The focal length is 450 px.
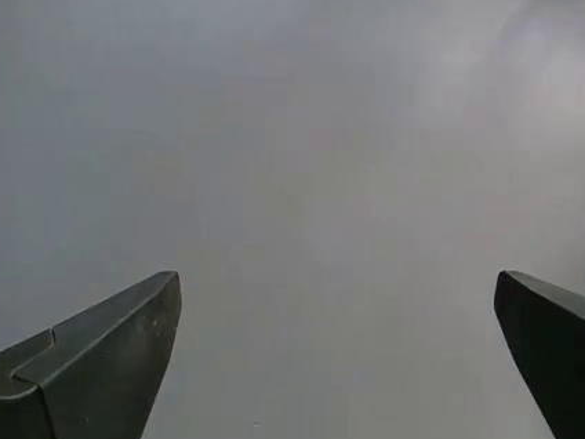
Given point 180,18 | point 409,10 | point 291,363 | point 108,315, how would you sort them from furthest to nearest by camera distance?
point 409,10 > point 180,18 > point 291,363 > point 108,315

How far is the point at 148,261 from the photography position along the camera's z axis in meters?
0.184

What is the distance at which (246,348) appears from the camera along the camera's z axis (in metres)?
0.183

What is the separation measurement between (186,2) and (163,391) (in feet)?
0.582

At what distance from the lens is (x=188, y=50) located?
0.212 metres

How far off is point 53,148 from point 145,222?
49 millimetres

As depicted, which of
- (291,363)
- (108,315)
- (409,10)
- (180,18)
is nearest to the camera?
(108,315)

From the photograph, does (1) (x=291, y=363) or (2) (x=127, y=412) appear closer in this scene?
(2) (x=127, y=412)

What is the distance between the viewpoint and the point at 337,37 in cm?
23.2

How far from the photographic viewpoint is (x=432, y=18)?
0.249m

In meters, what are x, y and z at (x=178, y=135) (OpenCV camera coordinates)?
(-0.050, -0.037, 0.200)

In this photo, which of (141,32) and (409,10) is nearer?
(141,32)

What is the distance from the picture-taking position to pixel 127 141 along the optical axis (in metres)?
0.195

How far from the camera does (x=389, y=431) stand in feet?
0.612

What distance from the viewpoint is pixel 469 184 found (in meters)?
0.226

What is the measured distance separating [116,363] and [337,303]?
0.128 meters

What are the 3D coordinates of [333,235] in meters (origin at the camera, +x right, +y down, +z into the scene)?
(0.019, 0.007, 0.203)

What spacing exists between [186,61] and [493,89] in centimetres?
16.5

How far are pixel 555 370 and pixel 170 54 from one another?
0.196 m

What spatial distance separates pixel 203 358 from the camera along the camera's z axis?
0.587 ft

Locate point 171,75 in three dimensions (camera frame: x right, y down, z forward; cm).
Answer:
(-5.5, -6.6, 20.7)

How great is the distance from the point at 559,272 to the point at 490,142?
0.076 metres
